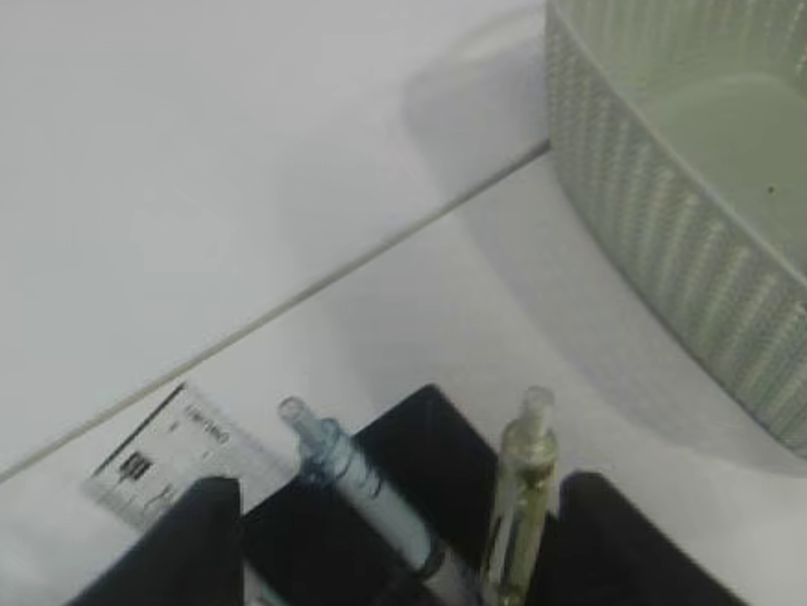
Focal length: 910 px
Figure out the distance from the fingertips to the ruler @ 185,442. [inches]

2.9 inches away.

